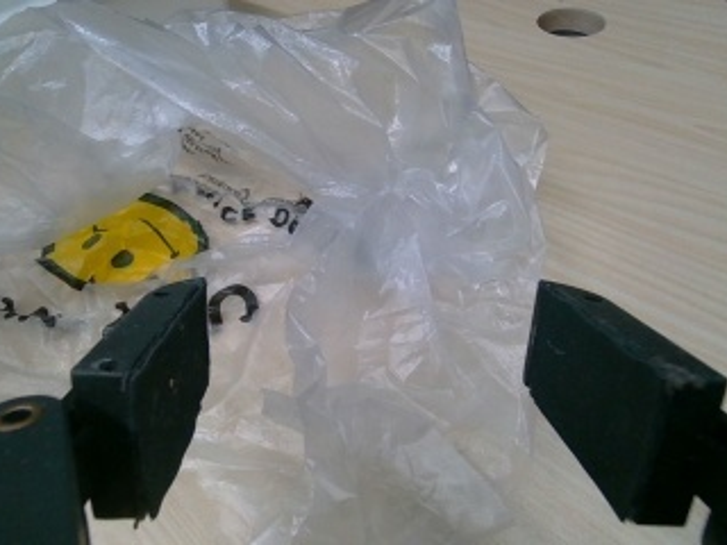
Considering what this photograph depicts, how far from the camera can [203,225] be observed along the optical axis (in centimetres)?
26.5

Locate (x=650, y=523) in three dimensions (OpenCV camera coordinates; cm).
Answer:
(4.2, 3.7, 7.6)

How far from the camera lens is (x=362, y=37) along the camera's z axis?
8.95 inches

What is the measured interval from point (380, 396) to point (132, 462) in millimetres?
147

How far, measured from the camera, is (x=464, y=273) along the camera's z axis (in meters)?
0.234

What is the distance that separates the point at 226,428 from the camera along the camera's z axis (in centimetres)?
19.6

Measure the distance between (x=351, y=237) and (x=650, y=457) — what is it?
0.188 metres

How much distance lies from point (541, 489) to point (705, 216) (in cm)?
17.0

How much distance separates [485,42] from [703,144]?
17.0cm

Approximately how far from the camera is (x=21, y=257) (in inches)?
9.91

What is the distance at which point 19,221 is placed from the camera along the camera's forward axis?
0.269m

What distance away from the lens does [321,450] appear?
189mm

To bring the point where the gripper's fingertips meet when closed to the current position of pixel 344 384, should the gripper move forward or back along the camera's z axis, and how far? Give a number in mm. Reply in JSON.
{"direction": "forward", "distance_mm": 93}

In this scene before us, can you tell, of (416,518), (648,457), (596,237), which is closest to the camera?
(648,457)

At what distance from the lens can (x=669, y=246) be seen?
9.86 inches

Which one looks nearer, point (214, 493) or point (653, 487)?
point (653, 487)

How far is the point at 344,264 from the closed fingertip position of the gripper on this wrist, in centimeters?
13.1

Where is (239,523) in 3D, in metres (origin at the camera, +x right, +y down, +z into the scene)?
(-0.045, 0.091, 0.174)

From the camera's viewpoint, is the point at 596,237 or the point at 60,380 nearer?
the point at 60,380

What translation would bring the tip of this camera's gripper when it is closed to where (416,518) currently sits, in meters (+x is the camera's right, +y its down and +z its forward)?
(0.020, 0.079, 0.061)

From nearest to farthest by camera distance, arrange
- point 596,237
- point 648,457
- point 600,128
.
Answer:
point 648,457 → point 596,237 → point 600,128

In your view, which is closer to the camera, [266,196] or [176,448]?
[176,448]

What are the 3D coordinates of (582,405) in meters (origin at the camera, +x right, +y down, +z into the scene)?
(0.037, 0.023, 0.088)

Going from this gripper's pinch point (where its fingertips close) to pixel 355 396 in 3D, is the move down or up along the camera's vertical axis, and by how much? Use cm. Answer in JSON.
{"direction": "down", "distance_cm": 4.4}

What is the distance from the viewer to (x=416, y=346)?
21.6 cm

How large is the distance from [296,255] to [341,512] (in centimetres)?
12.0

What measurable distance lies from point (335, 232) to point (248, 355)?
0.076m
